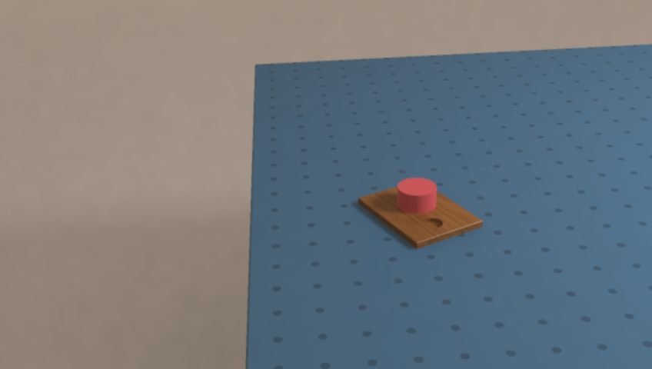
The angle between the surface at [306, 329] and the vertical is 90 degrees.
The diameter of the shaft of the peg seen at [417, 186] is 4.8 centimeters.
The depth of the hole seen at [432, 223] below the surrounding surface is 0.5 centimeters.
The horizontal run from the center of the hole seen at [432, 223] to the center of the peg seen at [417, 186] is 5.0 centimeters.
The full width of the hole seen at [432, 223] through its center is 2.5 centimeters.
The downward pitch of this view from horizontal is 27 degrees.
